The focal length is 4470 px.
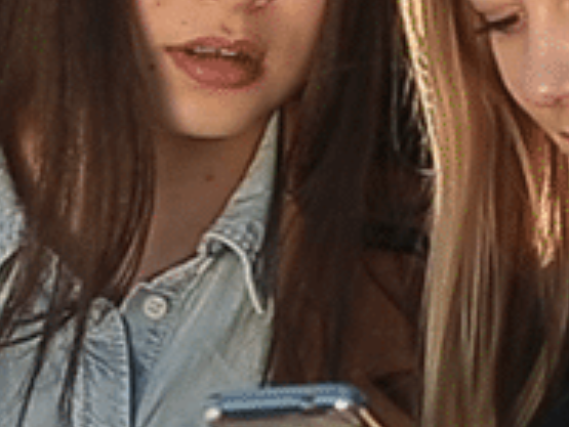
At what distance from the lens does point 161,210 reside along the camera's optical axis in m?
3.48

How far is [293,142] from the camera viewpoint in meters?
3.44

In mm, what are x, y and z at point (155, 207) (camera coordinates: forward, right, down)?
(3466, -100, -5)

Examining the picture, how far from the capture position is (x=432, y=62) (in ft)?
10.4

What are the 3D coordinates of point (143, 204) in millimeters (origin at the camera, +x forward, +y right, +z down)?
(3386, -107, -7)

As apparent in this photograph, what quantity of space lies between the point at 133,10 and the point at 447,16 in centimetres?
29

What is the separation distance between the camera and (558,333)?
3212 millimetres

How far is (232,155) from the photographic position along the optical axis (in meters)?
3.50

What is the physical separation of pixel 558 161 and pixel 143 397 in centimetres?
39

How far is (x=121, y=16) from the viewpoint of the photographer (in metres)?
3.31

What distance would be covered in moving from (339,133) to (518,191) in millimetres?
212

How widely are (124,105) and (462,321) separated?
12.5 inches

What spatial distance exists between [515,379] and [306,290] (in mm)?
237

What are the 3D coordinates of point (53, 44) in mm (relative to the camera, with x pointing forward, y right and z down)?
(3339, -172, -126)

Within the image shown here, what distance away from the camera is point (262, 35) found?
10.7 feet

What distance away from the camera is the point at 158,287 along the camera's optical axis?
3.44 metres

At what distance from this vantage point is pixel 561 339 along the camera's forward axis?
3.20 meters

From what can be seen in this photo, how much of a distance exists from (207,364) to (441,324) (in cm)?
27
